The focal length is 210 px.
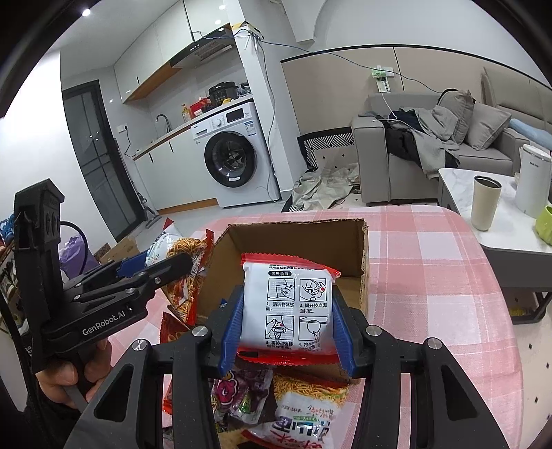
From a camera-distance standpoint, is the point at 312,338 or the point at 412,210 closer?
the point at 312,338

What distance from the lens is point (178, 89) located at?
178.5 cm

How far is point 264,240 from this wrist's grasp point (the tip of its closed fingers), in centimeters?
16.8

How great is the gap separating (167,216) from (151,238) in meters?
0.531

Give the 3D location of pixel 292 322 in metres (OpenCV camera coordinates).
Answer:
(0.003, 0.039, 0.094)

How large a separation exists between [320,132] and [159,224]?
2.039 metres

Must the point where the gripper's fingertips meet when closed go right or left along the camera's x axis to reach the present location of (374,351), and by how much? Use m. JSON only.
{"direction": "right", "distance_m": 0.031}

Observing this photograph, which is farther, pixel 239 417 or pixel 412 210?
pixel 412 210

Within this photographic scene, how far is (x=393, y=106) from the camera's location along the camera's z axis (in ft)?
4.209

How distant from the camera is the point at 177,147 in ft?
5.690

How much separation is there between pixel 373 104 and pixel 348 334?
5.940 feet

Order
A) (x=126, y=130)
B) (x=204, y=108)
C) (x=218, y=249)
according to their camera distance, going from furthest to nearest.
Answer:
(x=126, y=130) → (x=204, y=108) → (x=218, y=249)

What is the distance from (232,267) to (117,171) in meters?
2.582

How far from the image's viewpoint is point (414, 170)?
3.329ft

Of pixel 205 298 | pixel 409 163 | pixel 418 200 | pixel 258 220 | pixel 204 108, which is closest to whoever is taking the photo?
pixel 205 298

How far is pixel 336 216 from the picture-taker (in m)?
0.445

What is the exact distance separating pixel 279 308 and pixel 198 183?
2.120m

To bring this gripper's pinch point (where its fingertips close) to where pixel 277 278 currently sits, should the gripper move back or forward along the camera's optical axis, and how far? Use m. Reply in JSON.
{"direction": "back", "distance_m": 0.023}

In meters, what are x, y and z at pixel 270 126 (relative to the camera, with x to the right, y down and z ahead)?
(-0.111, -0.799, 1.361)

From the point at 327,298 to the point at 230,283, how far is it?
0.724 ft

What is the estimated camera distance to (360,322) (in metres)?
0.083

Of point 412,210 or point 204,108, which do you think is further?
point 204,108

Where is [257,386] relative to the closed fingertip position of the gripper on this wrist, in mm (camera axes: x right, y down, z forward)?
(-28, 101, 33)

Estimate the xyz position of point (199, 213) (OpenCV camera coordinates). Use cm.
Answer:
(-88.4, -25.2, 203.4)

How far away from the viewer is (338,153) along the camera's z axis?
1.814 meters

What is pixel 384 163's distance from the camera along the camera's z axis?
1.074m

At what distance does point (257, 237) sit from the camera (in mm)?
293
